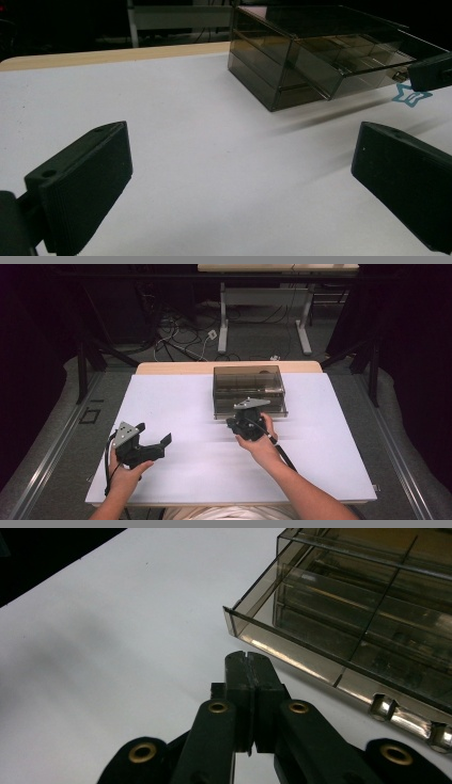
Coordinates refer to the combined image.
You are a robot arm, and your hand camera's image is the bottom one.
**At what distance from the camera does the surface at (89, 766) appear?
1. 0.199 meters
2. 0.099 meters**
1

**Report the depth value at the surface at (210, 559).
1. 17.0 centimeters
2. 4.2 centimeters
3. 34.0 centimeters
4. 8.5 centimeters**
3

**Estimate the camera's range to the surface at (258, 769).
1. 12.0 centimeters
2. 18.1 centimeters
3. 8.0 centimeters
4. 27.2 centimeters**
2

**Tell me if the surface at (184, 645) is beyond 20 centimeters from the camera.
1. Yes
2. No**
1

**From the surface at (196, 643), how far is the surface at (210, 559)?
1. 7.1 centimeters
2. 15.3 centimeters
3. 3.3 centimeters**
2

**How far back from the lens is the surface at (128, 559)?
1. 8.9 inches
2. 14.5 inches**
2

